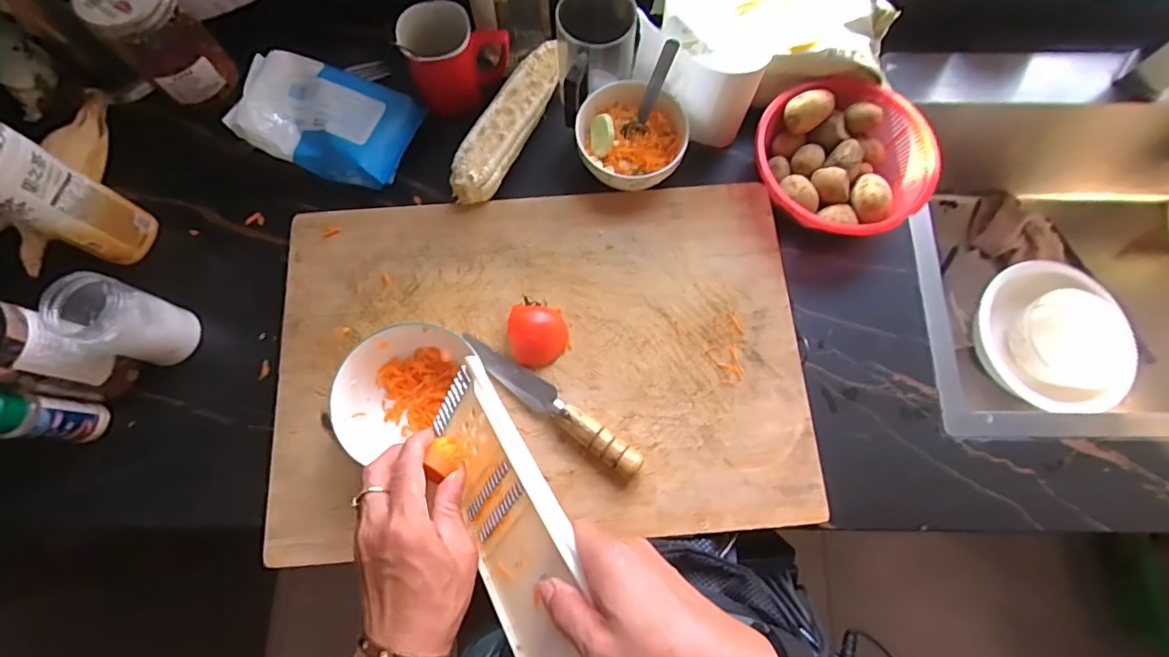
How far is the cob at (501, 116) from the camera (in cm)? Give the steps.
Edge pixels: (555, 40), (456, 203)
True span ~ 20.5 cm
Span in the image = sqrt((555 - 456)**2 + (203 - 40)**2) = 191 px
Focal length ~ 530 px
Distance from the camera = focal length * true span / span in the image = 530 * 20.5 / 191 = 56.9 cm
